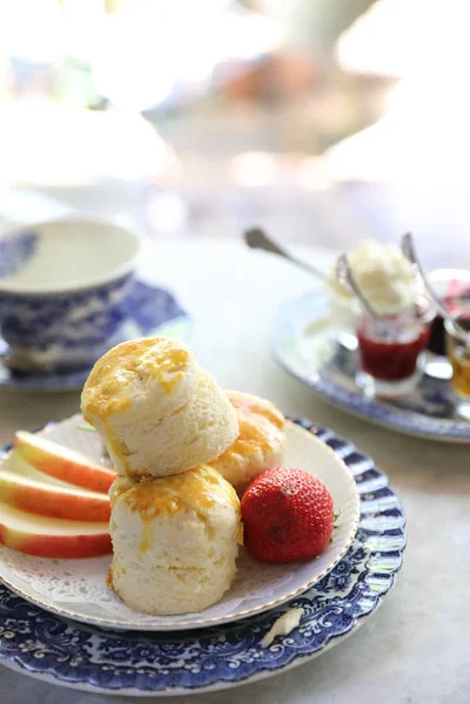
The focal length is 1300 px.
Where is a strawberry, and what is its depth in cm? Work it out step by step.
Location: (287, 515)
Endpoints: (281, 562), (290, 468)
Size in the image = √((290 − 281)² + (562 − 468)²) = 94 px
True size ≈ 3.9 cm
Distance from the camera = focal length × true size / size in the image = 1300 × 3.9 / 94 = 53.9 cm
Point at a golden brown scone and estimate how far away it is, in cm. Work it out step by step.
Location: (252, 440)
Endpoints: (239, 494), (263, 399)
Size in the image = √((263 − 239)² + (494 − 399)²) = 98 px
True size ≈ 4.4 cm
Distance from the camera = focal length × true size / size in the image = 1300 × 4.4 / 98 = 58.4 cm
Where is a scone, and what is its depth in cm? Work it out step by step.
Location: (158, 408)
Endpoints: (93, 369), (223, 451)
Size in the image = √((223 − 93)² + (451 − 369)²) = 154 px
True size ≈ 6.2 cm
Distance from the camera = focal length × true size / size in the image = 1300 × 6.2 / 154 = 52.3 cm
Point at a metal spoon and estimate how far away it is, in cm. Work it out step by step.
Location: (275, 249)
Endpoints: (246, 232), (327, 278)
Size in the image = √((327 − 246)² + (278 − 232)²) = 93 px
True size ≈ 5.5 cm
Distance from the camera = focal length × true size / size in the image = 1300 × 5.5 / 93 = 76.9 cm
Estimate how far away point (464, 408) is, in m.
0.69
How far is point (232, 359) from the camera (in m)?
0.76
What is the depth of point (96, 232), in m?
0.80
